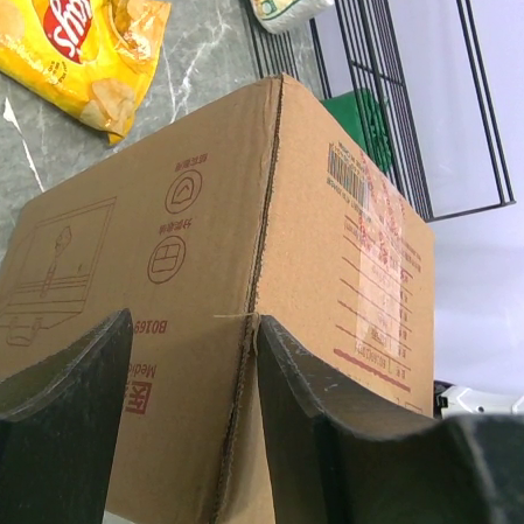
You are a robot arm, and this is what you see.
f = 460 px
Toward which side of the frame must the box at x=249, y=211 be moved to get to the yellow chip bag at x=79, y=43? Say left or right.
left

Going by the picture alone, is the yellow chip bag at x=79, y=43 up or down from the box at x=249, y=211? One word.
up

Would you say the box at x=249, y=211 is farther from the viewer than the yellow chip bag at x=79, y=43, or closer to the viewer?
closer

